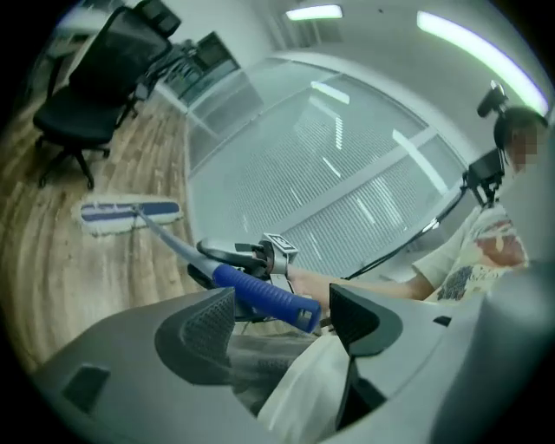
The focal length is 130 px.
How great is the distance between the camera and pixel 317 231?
842 millimetres

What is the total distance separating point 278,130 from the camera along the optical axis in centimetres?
114.0

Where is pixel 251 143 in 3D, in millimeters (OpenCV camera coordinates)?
(-320, -826, 1230)

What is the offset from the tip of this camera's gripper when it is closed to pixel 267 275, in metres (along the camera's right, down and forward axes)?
(-0.032, 0.038, 0.106)

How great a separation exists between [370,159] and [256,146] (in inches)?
40.64

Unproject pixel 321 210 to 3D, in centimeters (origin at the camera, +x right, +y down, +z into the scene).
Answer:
(26.5, -8.2, 85.9)

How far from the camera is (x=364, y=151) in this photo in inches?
32.12

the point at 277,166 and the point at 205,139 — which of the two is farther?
the point at 205,139

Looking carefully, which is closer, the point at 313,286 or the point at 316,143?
the point at 313,286

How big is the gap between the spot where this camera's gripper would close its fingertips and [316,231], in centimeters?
76.8

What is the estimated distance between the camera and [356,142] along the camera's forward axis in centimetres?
84.9

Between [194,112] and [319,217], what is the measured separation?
380.2 cm

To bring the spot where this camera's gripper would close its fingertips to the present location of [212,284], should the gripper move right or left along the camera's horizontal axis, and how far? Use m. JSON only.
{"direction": "left", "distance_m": 0.120}

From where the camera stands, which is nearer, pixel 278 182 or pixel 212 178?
pixel 278 182

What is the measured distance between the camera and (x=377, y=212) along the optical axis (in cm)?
72.2

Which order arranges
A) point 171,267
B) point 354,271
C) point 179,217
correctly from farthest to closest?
point 179,217
point 171,267
point 354,271

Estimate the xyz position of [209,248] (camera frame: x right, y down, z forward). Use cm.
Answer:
(-10.7, 3.9, 17.8)

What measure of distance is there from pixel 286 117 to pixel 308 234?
3.970ft

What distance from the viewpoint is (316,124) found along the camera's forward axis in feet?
3.308

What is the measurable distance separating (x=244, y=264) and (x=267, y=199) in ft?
2.813

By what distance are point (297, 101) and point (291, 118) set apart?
304 millimetres

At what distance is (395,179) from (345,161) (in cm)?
37.7

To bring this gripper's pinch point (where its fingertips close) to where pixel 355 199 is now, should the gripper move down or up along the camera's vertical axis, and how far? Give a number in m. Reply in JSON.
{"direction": "up", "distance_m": 0.202}

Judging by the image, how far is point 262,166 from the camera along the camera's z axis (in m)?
1.111

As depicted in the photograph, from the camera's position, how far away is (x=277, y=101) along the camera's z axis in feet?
4.125

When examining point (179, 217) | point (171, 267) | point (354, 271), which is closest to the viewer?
point (354, 271)

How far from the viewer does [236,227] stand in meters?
1.084
